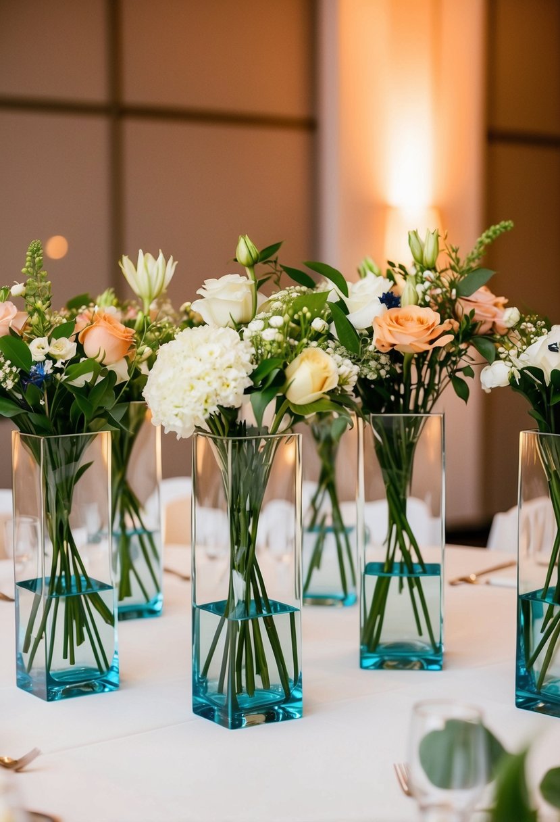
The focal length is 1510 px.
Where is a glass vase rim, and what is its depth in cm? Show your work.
Pixel: (247, 438)
Edges: (193, 436), (300, 436)
Size in pixels = 300 - 193 = 107 px
Real size: about 9.5 cm
Depth = focal length * real size / size in pixels = 1510 * 9.5 / 107 = 134.1 cm
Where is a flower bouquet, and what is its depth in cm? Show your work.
Pixel: (246, 480)
Edges: (239, 727), (248, 240)
Size in pixels = sqrt((248 - 239)^2 + (727 - 240)^2) = 487 px
Real size: about 42.8 cm
Depth = focal length * real size / size in pixels = 1510 * 42.8 / 487 = 132.7 cm
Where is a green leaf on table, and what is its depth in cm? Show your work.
Pixel: (456, 754)
Edges: (420, 761), (502, 746)
Size in pixels = sqrt((502 - 420)^2 + (761 - 746)^2) = 83 px
Real size: about 5.2 cm
Depth = focal length * real size / size in pixels = 1510 * 5.2 / 83 = 94.6 cm
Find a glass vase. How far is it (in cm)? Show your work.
Pixel: (246, 578)
Edges: (244, 727), (248, 436)
Size in pixels = sqrt((248 - 244)^2 + (727 - 436)^2) = 291 px
Real size: about 25.8 cm
Depth = focal length * real size / size in pixels = 1510 * 25.8 / 291 = 133.9 cm
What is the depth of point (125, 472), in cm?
172.6
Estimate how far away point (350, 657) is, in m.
1.554
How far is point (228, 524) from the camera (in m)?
1.330
